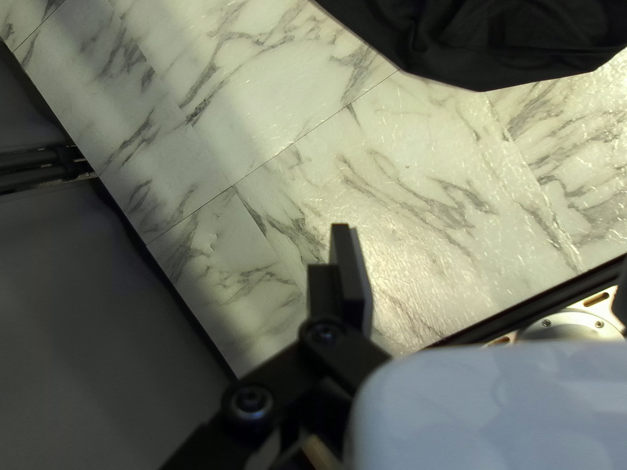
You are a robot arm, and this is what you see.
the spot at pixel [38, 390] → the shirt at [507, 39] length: 23 inches
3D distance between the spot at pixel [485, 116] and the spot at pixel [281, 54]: 10 inches
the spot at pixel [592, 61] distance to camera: 19 inches
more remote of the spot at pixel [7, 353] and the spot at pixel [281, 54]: The spot at pixel [281, 54]
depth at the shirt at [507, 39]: 20 inches
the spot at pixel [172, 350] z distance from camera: 24 inches
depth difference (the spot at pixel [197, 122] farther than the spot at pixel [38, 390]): 6 inches
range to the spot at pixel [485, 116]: 21 inches
